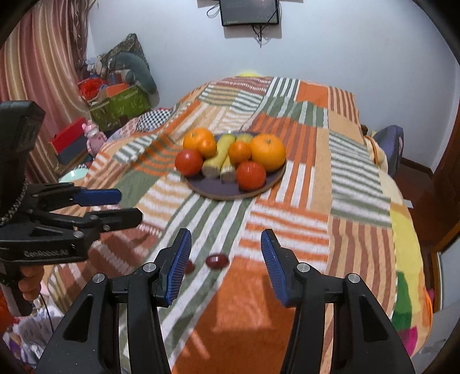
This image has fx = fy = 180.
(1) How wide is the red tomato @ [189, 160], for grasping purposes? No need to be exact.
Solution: Roughly 5 centimetres.
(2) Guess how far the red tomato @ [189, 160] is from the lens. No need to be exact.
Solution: Roughly 29 centimetres.
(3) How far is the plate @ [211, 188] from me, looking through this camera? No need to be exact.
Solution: Roughly 29 centimetres.
